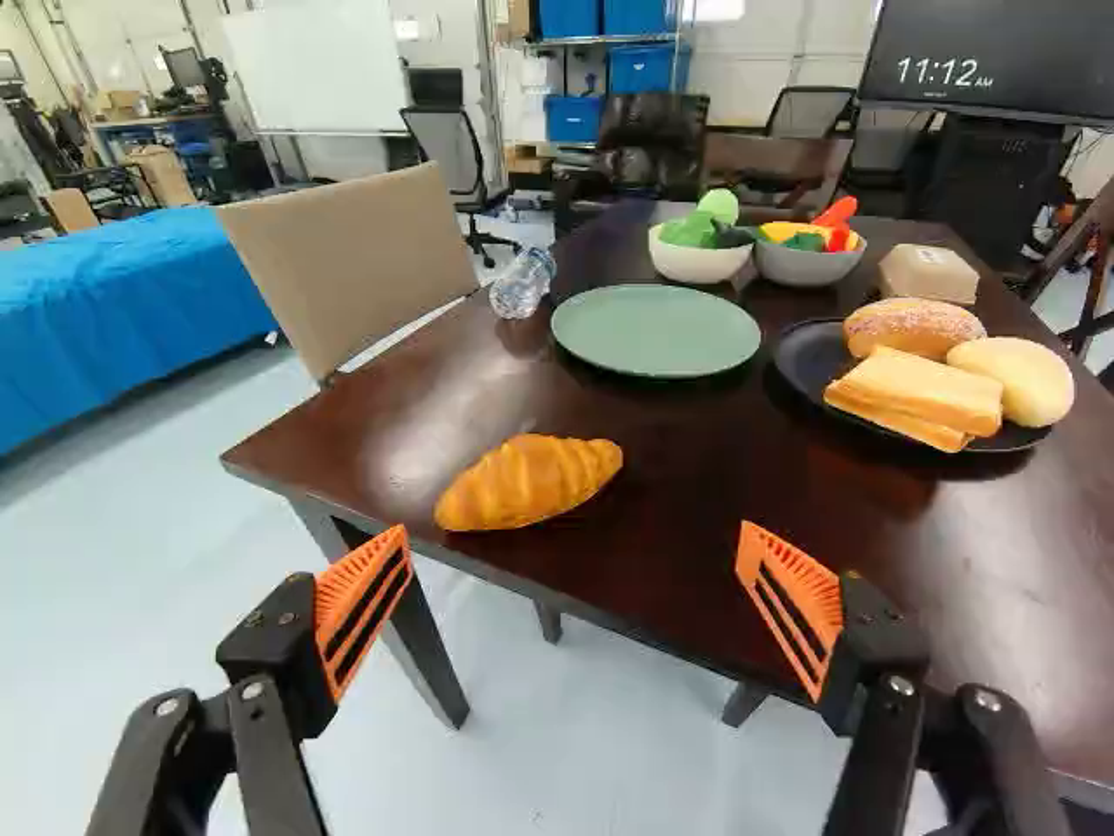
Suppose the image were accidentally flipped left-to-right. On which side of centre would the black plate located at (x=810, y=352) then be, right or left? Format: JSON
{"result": "left"}
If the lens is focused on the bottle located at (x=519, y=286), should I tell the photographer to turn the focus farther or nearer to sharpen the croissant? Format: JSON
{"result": "nearer"}
